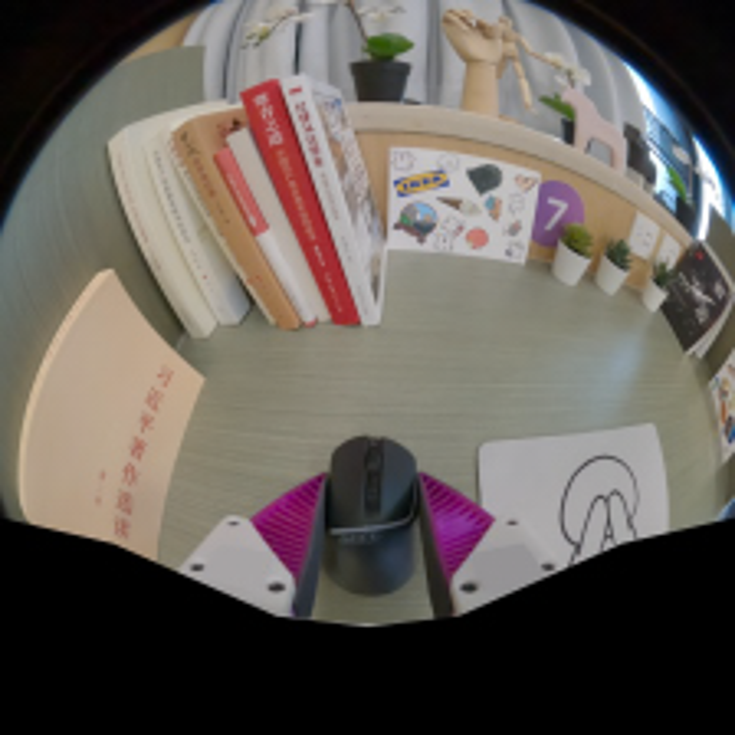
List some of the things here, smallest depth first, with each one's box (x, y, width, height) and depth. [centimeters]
white book: [282, 75, 102, 250], 15.8 cm
red book: [240, 79, 121, 246], 16.8 cm
white book: [144, 128, 105, 197], 22.3 cm
white book: [226, 128, 105, 194], 24.4 cm
small potted plant: [551, 223, 43, 62], 30.4 cm
sticker sheet: [387, 148, 154, 114], 32.0 cm

